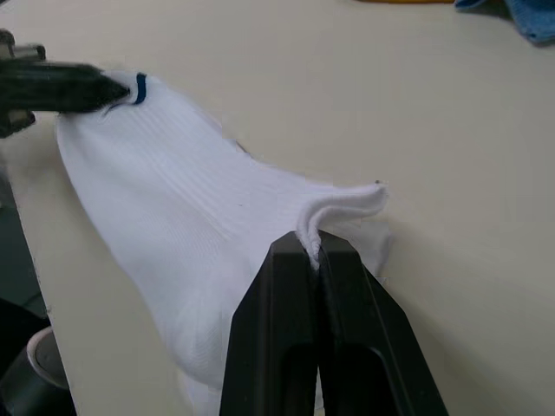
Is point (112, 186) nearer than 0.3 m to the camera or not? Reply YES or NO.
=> YES
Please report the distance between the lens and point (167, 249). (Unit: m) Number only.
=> 0.150
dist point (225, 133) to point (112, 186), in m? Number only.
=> 0.070
